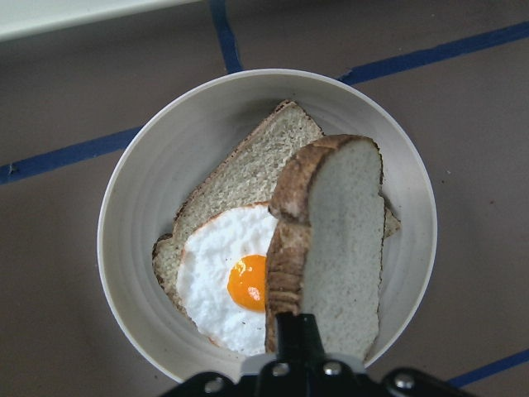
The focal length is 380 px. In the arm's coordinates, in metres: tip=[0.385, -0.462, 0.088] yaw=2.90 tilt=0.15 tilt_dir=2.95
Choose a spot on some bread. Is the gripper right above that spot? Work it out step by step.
Bread: at (324, 256)
Where the gripper would land: (263, 272)
Error right in the image ≈ 0.014 m
Error up in the image ≈ 0.032 m
Image right, in the arm's axes = (cos(yaw), sin(yaw)) = (cos(2.90), sin(2.90)) = (-0.971, 0.239)
Image up, in the arm's axes = (-sin(yaw), cos(yaw)) = (-0.239, -0.971)
Move = error right × image right + error up × image up = 0.014 × (-0.971, 0.239) + 0.032 × (-0.239, -0.971) = (-0.021, -0.028) m
New position = tip + move = (0.385, -0.462) + (-0.021, -0.028) = (0.364, -0.490) m
Distance to move = √((-0.021)² + (-0.028)²) = 0.035 m
Lined up (within 0.02 m)? 0.035 ≥ 0.02, so no
